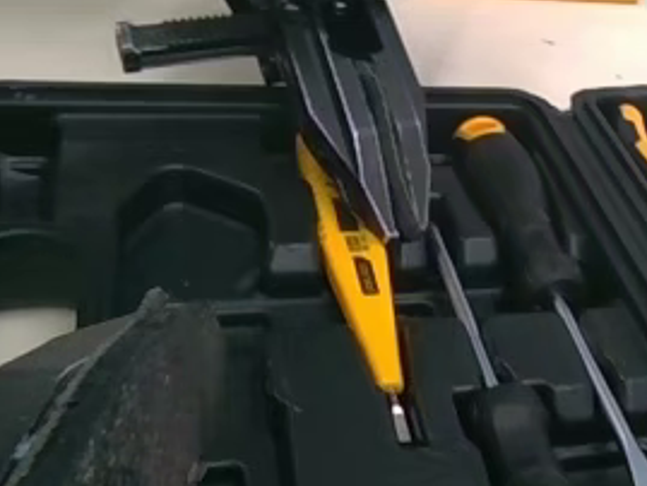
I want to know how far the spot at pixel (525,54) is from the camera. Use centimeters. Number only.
41
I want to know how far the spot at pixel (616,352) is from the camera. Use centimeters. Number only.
23
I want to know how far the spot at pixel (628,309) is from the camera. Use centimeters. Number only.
25
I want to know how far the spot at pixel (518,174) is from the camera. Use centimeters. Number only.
28
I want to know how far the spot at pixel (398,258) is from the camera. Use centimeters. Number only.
26
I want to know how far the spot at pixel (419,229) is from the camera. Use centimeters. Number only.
26
